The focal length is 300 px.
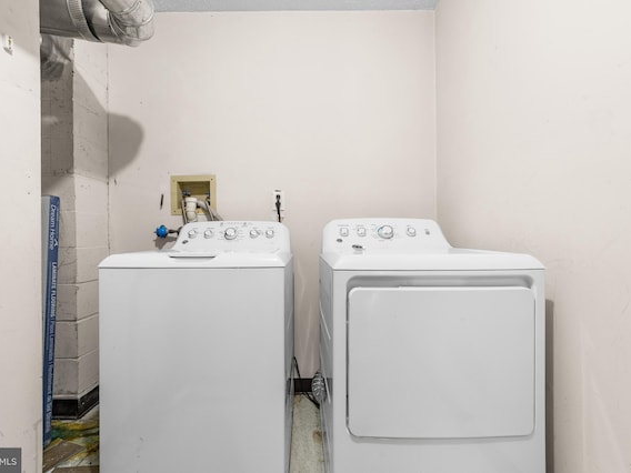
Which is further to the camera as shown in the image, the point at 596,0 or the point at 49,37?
the point at 49,37

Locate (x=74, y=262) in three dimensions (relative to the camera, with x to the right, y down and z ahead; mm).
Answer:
(-1174, 127, 1403)

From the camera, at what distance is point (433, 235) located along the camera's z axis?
4.70 ft

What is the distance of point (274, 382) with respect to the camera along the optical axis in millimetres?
916

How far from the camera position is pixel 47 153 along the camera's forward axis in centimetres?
139

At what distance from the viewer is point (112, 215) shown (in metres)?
1.67

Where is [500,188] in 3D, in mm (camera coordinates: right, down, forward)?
(703, -185, 1193)

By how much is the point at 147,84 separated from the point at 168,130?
0.29 meters

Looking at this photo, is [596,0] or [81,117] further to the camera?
[81,117]

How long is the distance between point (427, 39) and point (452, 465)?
1976mm

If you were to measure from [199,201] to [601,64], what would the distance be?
1619mm

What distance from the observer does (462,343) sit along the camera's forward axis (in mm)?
838

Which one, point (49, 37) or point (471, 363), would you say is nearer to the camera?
point (471, 363)

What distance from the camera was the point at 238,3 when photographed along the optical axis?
1.63 meters

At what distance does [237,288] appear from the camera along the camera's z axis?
0.92 meters

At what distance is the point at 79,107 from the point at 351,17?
1523 millimetres

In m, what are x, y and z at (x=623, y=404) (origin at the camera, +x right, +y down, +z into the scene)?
(0.73, 0.40, 0.75)

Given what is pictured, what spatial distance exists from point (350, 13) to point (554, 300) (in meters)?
1.71

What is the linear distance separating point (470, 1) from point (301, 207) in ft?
3.96

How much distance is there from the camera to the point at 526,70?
1046 millimetres

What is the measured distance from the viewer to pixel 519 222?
1.09 meters
